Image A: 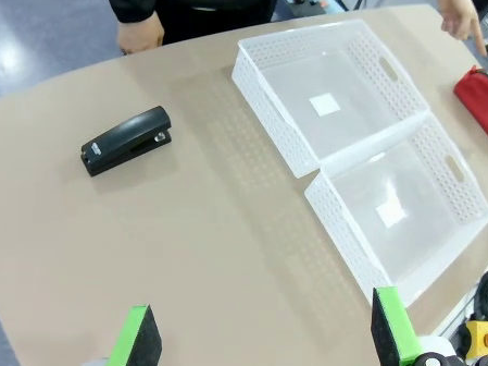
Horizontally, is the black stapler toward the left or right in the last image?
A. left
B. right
A. left
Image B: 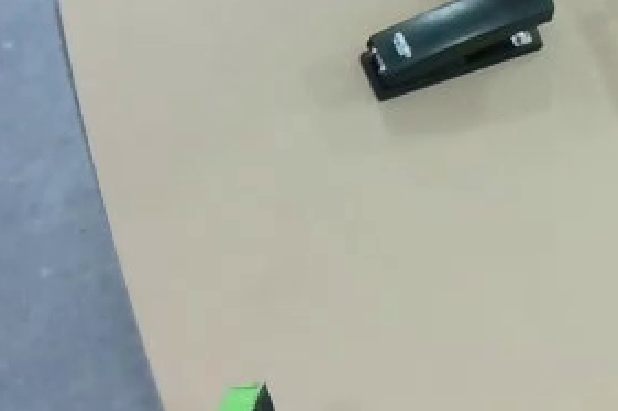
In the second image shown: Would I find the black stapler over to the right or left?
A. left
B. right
B. right
